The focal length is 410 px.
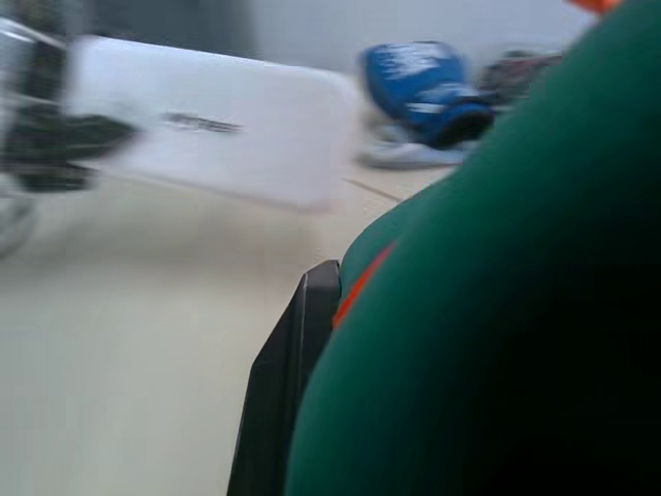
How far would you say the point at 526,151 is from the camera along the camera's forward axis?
53 millimetres

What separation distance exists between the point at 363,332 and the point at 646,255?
0.038m

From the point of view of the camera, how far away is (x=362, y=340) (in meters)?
0.057

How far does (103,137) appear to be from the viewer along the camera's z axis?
0.777 ft

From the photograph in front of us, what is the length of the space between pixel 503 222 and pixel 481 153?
0.011 m

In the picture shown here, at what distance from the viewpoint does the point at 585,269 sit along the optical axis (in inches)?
2.17

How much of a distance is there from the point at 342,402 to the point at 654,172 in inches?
1.93

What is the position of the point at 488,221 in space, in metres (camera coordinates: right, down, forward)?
(0.022, -0.003, 0.055)

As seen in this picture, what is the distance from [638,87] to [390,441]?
0.171 ft

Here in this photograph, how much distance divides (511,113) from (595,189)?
0.015 metres

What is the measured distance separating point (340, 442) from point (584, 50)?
0.059 meters

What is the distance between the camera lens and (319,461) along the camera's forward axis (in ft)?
0.181

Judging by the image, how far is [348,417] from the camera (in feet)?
0.179

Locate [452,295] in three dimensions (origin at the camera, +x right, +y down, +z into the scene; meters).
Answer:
(0.017, 0.006, 0.055)

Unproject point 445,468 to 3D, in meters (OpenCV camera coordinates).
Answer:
(0.017, 0.031, 0.056)

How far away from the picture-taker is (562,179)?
53mm

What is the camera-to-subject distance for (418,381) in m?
0.053

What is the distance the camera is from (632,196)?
5.2cm
